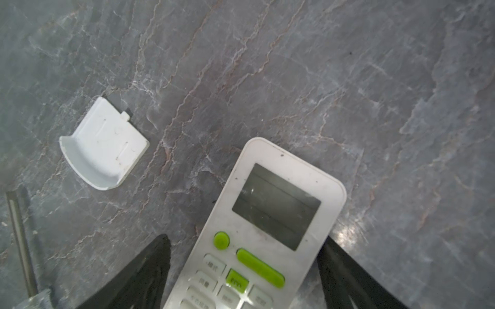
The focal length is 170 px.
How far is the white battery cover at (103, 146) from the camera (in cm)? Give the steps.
Physical size: about 4.6 cm
Edge pixels: (77, 173), (128, 121)
Size in the image = sqrt((128 - 77)^2 + (173 - 121)^2) = 73 px
Depth = focal length * physical size / size in the image = 170 * 4.6 / 73 = 10.7 cm
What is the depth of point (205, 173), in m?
0.110
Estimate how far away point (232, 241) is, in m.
0.089
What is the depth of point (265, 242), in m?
0.086
